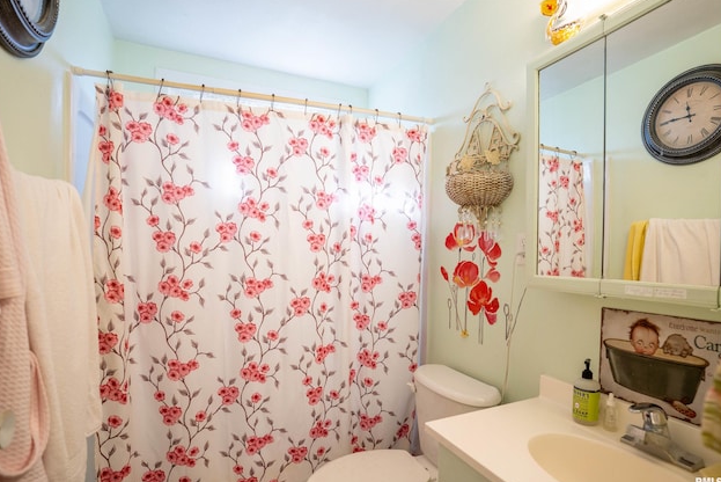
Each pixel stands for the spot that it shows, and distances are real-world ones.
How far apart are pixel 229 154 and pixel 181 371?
0.96m

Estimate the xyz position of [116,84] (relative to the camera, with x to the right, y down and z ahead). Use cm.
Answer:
(-98, -63, 134)

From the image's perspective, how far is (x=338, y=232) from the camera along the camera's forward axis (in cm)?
164

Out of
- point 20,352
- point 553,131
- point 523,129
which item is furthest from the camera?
point 523,129

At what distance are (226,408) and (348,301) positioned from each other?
719mm

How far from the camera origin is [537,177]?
1144 mm

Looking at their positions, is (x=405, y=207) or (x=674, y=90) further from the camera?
(x=405, y=207)

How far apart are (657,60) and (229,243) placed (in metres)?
1.55

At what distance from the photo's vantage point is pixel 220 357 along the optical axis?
1.46m

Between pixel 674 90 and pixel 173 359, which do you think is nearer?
pixel 674 90

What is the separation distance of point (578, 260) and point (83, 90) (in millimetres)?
2077

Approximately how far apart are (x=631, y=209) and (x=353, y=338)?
4.08 ft

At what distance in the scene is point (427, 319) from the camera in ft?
6.14

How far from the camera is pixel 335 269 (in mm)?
1643

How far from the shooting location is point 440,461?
0.98m

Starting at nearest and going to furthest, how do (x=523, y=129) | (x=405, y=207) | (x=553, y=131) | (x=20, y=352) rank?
(x=20, y=352)
(x=553, y=131)
(x=523, y=129)
(x=405, y=207)

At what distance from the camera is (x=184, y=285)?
4.64ft

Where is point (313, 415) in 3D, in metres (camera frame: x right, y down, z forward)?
(-0.23, 0.85, 1.61)

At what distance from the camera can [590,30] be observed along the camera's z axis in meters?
0.97

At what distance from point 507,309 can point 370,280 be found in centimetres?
66

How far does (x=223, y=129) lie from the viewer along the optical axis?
1.48m

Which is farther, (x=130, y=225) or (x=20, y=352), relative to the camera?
(x=130, y=225)

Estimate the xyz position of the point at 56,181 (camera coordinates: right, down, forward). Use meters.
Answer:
(-0.88, -0.17, 0.97)
